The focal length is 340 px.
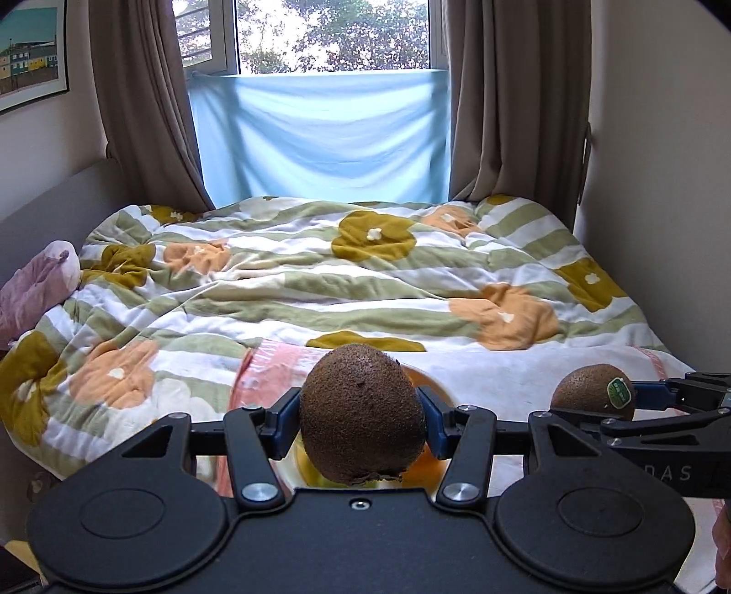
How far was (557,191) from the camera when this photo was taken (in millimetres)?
1278

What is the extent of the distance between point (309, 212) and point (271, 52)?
82.3 cm

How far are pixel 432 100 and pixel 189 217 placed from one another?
3.870ft

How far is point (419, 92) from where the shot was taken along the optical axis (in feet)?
4.004

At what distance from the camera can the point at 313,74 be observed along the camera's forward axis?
117.8 centimetres

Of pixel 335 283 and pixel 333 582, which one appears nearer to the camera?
pixel 333 582

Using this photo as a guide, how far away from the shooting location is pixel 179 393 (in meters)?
0.647

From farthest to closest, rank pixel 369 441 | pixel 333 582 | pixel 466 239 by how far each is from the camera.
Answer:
1. pixel 466 239
2. pixel 369 441
3. pixel 333 582

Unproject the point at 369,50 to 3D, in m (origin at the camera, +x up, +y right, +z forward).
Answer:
(1.142, 0.038, 1.135)

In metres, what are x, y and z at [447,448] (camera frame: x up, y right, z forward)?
(-0.042, 0.028, 0.102)

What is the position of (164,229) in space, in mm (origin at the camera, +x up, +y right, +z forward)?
(340, -757, 1132)

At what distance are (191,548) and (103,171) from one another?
164.2 cm

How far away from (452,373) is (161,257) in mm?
947

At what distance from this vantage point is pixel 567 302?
79.3cm

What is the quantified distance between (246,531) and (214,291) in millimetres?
920

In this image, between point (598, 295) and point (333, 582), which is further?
point (598, 295)

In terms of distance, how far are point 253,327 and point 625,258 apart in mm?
1300

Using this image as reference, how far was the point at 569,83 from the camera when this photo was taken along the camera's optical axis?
959 mm

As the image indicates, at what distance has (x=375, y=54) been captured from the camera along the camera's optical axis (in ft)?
3.758

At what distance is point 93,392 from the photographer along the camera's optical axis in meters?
0.599

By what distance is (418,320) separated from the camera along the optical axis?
76.4 cm

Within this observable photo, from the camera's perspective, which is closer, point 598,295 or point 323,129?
point 598,295

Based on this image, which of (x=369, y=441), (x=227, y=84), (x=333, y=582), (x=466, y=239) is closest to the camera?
(x=333, y=582)
